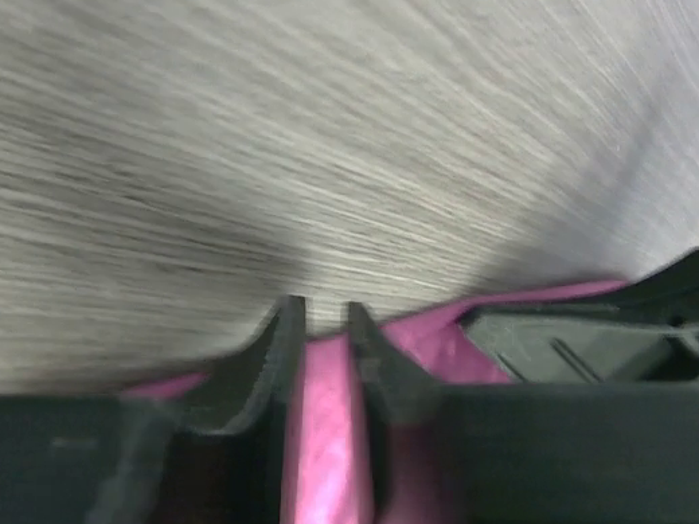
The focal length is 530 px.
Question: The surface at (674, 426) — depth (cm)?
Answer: Roughly 3.4 cm.

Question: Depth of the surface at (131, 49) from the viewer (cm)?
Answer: Roughly 10.2 cm.

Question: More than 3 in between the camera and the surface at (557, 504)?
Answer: No.

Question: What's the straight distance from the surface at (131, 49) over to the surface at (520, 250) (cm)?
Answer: Roughly 18.4 cm.

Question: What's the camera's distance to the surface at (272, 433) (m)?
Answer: Roughly 0.063 m.

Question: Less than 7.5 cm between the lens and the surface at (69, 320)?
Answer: No.

